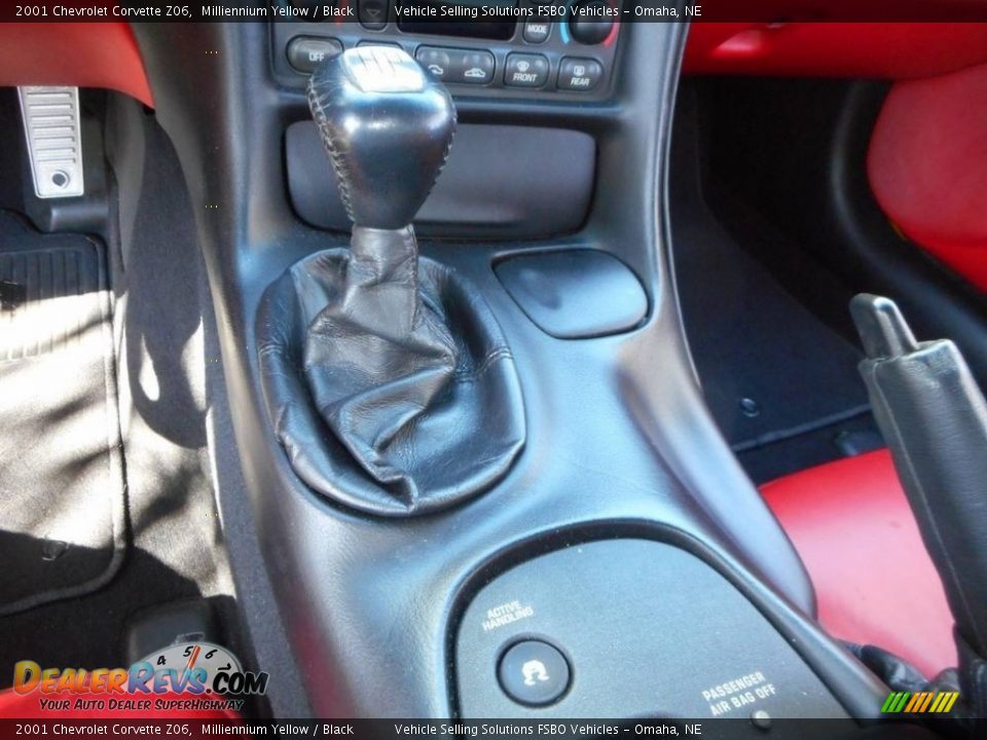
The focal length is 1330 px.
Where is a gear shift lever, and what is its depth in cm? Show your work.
Location: (386, 313)
Endpoints: (365, 46), (402, 515)
Size in pixels = √((402 - 365)² + (515 - 46)²) = 470 px
True size ≈ 20.7 cm
Distance from the camera = focal length × true size / size in pixels = 1330 × 20.7 / 470 = 58.6 cm
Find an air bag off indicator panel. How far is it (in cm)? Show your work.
Location: (627, 641)
Endpoints: (458, 626), (831, 694)
Size in pixels = √((831 - 458)² + (694 - 626)²) = 379 px
True size ≈ 15.8 cm
Distance from the camera = focal length × true size / size in pixels = 1330 × 15.8 / 379 = 55.4 cm
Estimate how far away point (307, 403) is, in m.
0.59
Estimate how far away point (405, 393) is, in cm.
59.5
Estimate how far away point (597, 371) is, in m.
0.66
